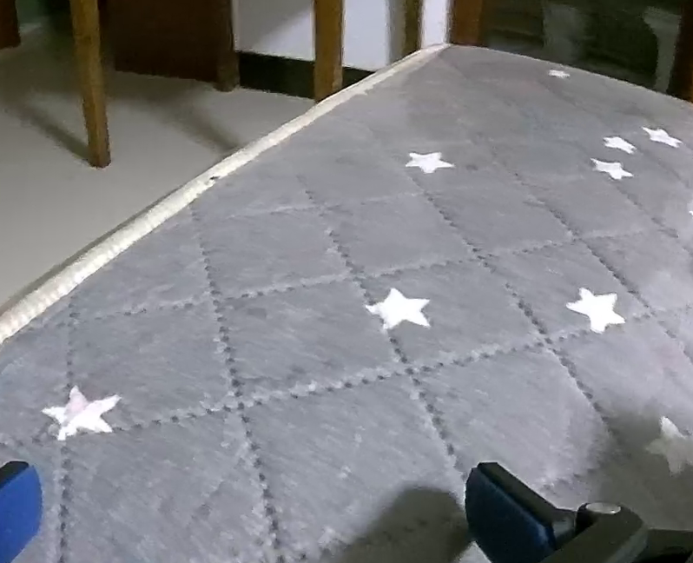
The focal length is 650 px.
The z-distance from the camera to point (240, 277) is 236 mm.
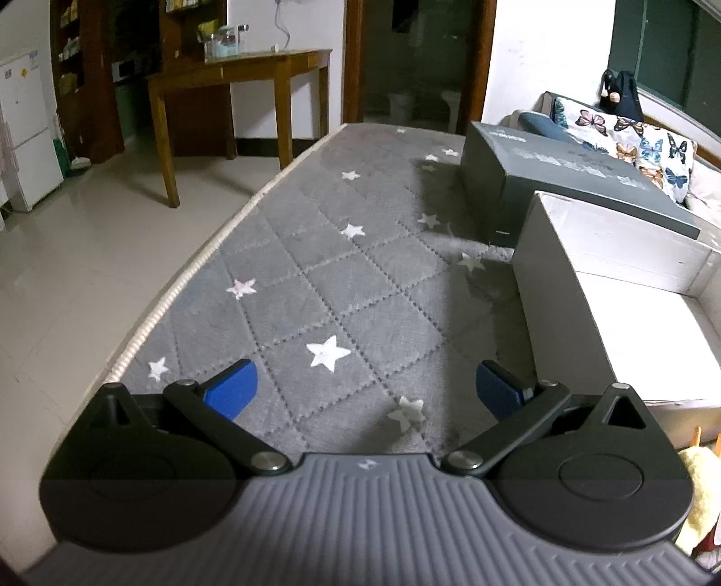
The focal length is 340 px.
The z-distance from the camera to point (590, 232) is 238 mm.
